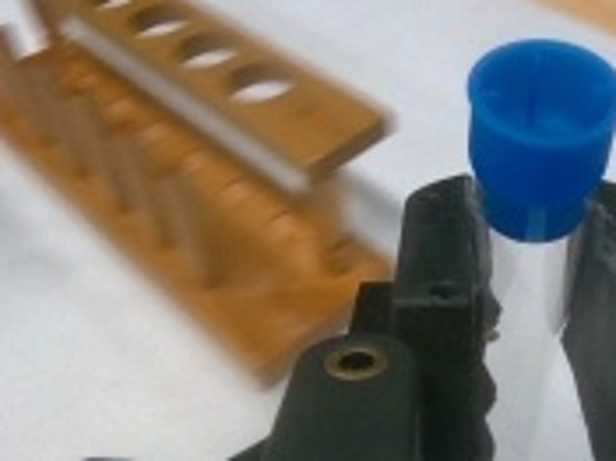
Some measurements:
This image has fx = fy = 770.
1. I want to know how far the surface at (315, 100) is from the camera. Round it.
Approx. 25 cm.
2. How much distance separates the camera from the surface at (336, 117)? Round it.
Approx. 25 cm.
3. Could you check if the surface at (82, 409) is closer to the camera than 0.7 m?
Yes.
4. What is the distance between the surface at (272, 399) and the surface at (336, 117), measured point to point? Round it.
Approx. 10 cm.
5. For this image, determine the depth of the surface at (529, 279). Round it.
Approx. 8 cm.
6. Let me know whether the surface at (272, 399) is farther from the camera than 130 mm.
Yes.
